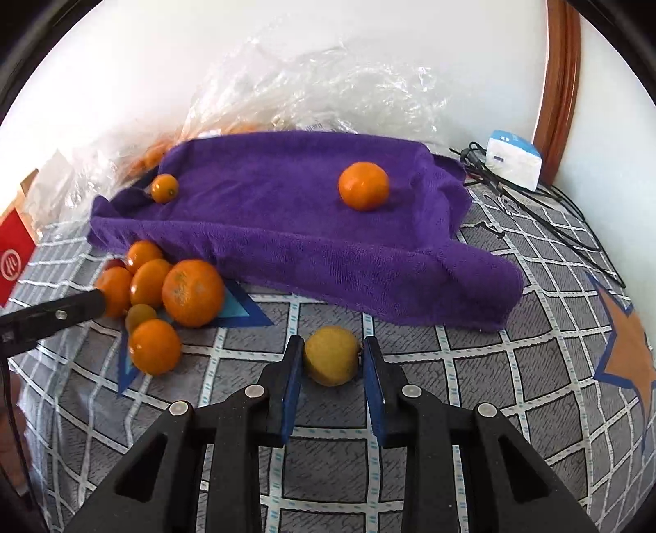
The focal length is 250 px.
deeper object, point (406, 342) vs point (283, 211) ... point (283, 211)
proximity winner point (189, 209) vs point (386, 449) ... point (386, 449)
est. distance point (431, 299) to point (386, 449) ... 80 mm
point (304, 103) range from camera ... 313 mm
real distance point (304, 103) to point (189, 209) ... 240 mm
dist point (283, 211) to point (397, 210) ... 97 mm
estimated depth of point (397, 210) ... 204 mm
